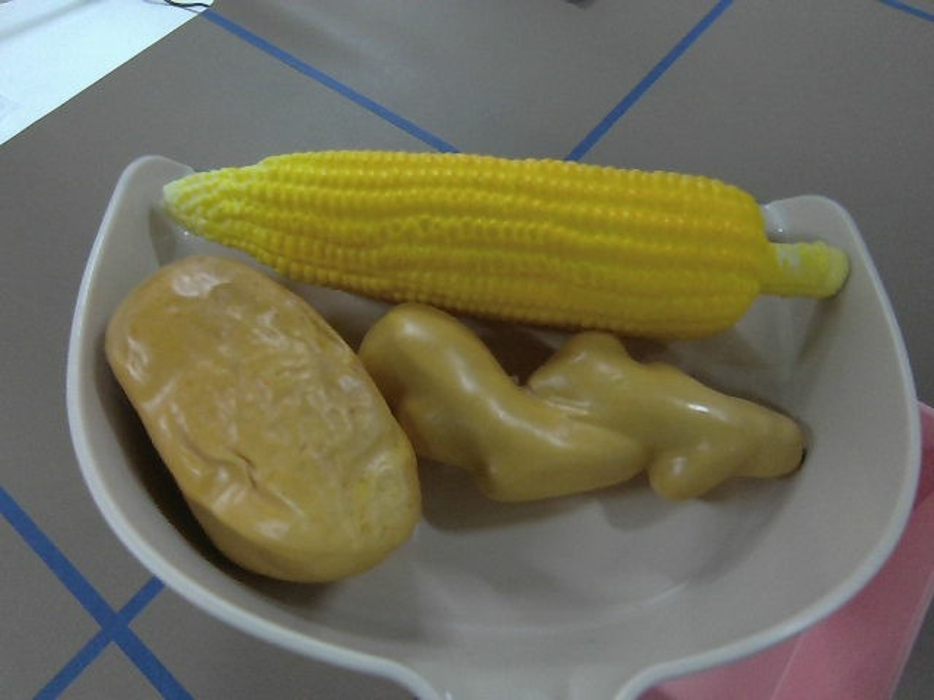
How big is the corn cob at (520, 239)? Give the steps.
True span ≈ 20.1 cm
Endpoints: (164, 200), (846, 276)
Apparent span = √((846 - 164)² + (276 - 200)²) = 686 px
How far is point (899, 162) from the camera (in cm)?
53.1
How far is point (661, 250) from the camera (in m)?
0.179
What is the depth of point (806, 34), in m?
0.610
